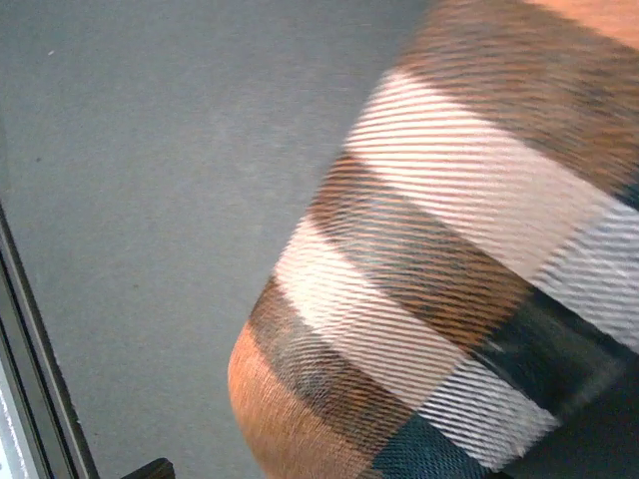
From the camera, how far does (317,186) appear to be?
0.438 ft

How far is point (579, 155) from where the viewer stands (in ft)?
0.212

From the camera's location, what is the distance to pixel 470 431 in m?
0.086

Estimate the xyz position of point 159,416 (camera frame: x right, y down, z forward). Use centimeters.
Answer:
(-7.1, 7.9, 19.2)

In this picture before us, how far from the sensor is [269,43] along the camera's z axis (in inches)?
5.39

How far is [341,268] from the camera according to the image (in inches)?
3.49

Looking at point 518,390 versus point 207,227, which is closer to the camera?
point 518,390

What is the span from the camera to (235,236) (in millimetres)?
154

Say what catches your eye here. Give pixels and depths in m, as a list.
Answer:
- case (450, 269): 0.077 m

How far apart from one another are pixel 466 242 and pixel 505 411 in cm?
3.4

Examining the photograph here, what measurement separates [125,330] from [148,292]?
27 mm

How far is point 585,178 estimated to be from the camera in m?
0.065

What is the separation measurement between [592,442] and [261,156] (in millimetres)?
119

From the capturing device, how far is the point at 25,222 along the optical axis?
0.234m

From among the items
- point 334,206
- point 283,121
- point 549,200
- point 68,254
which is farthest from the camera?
point 68,254

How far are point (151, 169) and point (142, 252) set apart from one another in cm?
3.6

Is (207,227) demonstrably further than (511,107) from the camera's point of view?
Yes

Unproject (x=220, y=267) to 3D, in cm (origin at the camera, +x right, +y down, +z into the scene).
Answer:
(-3.7, 1.0, 16.0)
